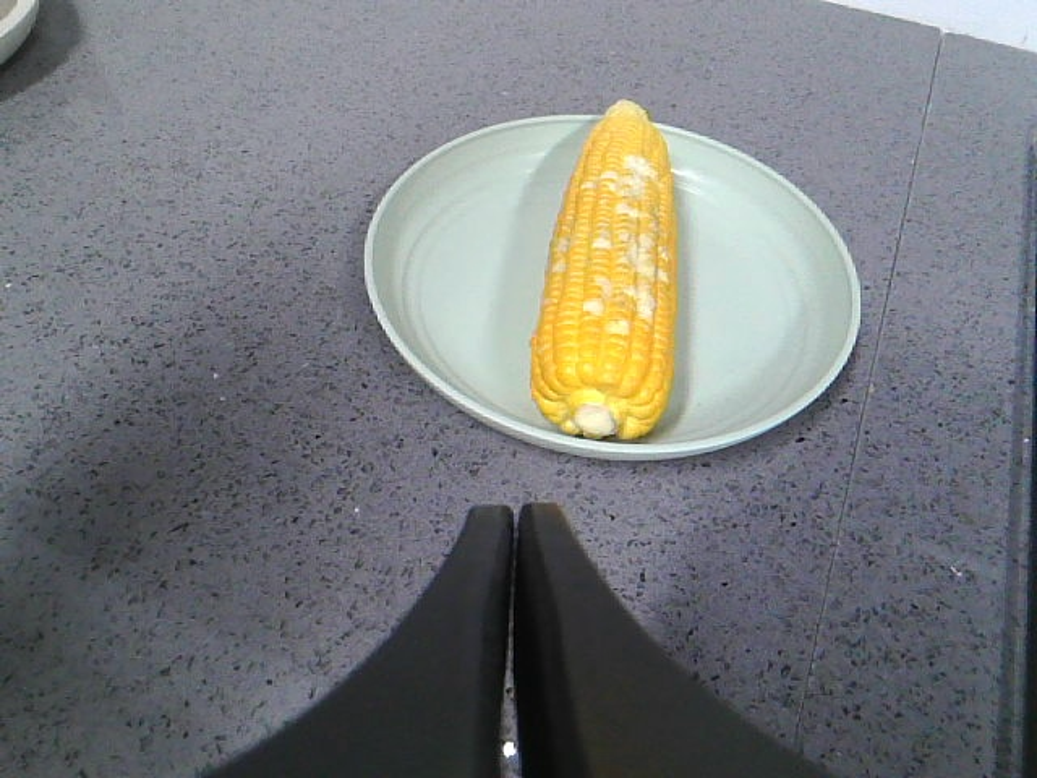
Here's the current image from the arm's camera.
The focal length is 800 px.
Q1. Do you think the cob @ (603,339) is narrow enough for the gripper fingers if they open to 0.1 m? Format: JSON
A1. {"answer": true}

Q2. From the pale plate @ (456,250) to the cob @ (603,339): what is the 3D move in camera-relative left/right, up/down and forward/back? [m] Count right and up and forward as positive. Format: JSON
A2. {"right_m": 0.058, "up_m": -0.042, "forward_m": -0.084}

